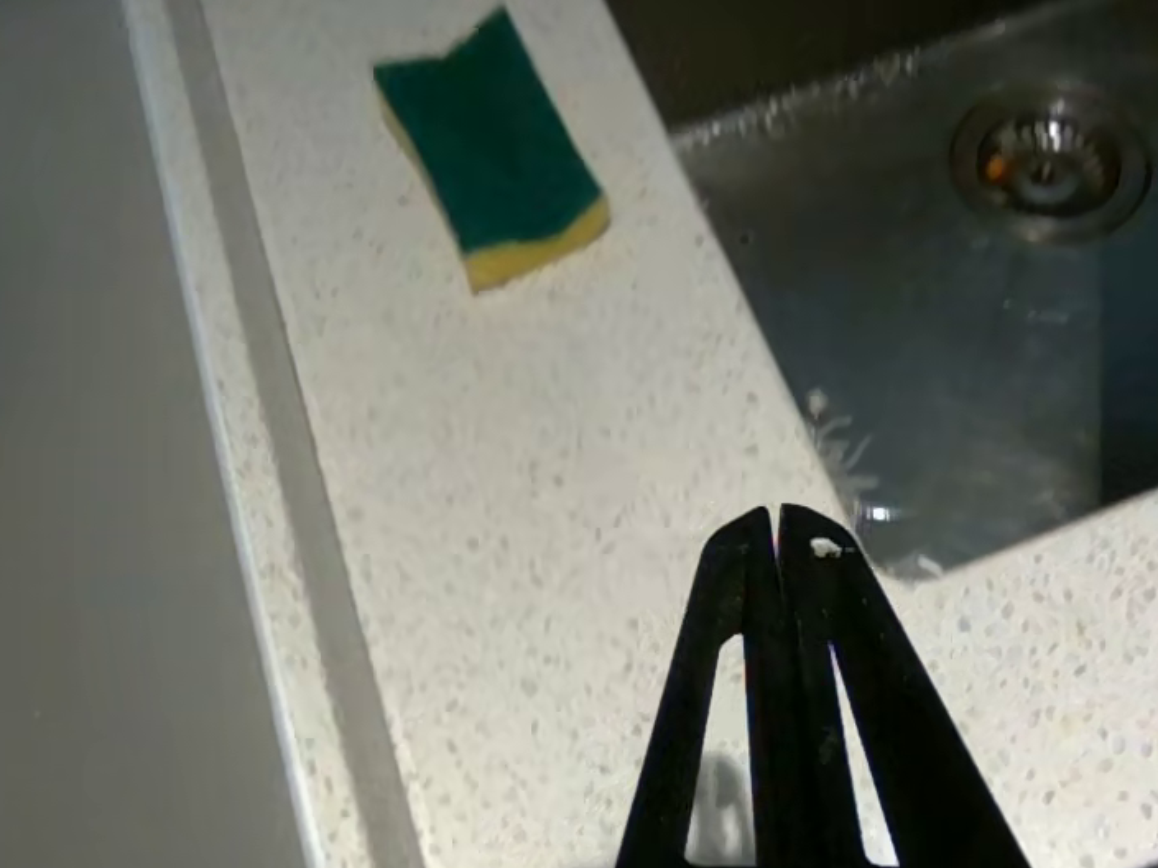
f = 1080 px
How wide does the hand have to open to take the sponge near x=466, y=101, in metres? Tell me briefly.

Edge to edge, the sponge near x=466, y=101 spans 0.050 m.

